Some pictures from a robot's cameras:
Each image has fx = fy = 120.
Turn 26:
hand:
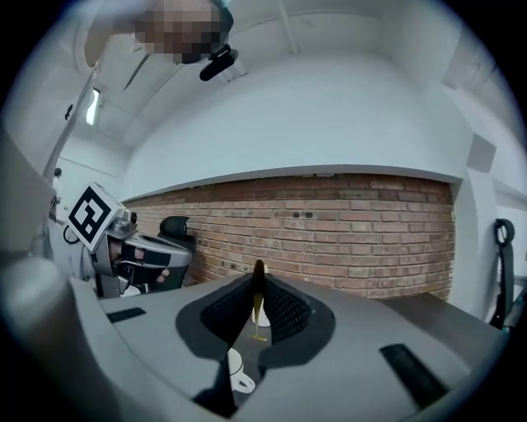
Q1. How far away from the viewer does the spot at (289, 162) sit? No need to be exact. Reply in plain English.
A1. The spot at (289, 162) is at a depth of 607 mm.

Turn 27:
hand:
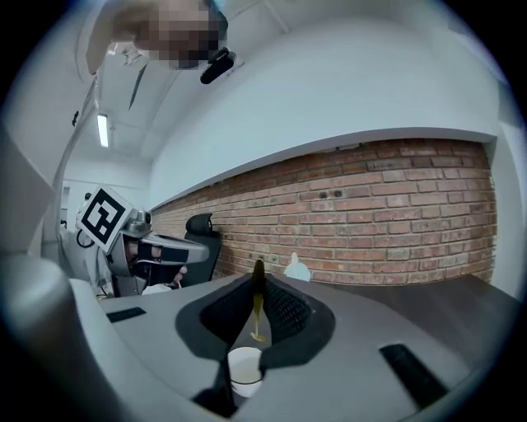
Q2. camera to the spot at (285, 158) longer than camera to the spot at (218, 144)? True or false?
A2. False

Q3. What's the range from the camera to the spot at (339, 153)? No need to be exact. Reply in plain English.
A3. The spot at (339, 153) lies at roughly 538 mm from the camera.

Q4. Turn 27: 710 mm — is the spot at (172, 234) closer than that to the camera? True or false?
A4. False

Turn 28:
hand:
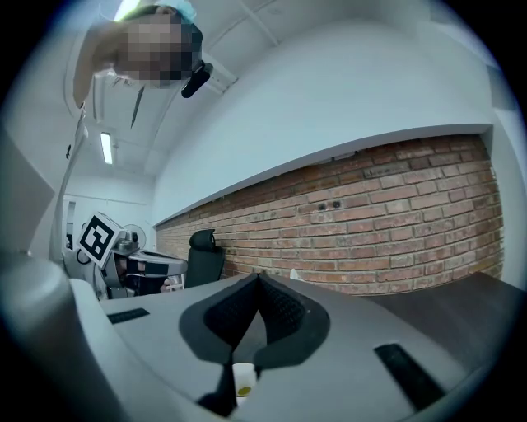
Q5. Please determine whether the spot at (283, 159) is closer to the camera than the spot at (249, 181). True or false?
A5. True

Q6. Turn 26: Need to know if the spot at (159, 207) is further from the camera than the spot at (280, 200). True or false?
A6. True

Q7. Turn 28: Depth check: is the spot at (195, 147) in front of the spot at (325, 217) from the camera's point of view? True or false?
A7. False

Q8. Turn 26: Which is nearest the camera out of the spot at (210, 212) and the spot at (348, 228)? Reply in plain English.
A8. Of the spot at (210, 212) and the spot at (348, 228), nearest the camera position is the spot at (348, 228).

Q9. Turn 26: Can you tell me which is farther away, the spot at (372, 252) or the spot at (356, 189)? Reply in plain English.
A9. Of the spot at (372, 252) and the spot at (356, 189), the more distant from the viewpoint is the spot at (356, 189).

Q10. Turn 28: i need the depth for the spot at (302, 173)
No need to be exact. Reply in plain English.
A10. Along the camera's viewing axis, the spot at (302, 173) is 660 mm out.

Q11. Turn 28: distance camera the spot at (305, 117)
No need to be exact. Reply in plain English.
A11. Looking through the camera, the spot at (305, 117) is about 528 mm away.

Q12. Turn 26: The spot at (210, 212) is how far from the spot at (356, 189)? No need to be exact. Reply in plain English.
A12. Between the spot at (356, 189) and the spot at (210, 212), the distance is 990 mm.

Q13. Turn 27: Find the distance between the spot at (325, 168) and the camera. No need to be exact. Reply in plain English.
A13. The z-distance from the camera to the spot at (325, 168) is 578 mm.

